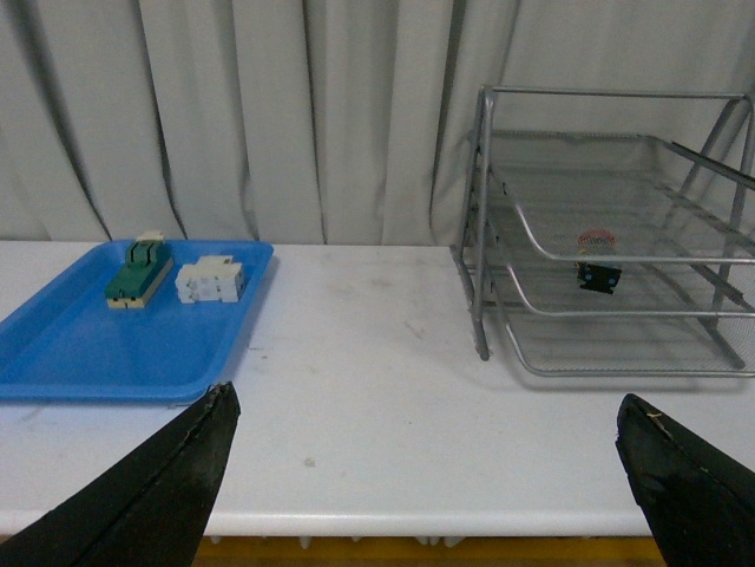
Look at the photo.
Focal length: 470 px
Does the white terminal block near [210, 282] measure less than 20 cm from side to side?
Yes

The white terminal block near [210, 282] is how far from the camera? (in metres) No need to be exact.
0.61 m

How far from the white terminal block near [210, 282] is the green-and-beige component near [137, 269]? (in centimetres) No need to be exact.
12 cm

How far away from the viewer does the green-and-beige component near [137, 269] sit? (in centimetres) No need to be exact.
64 cm

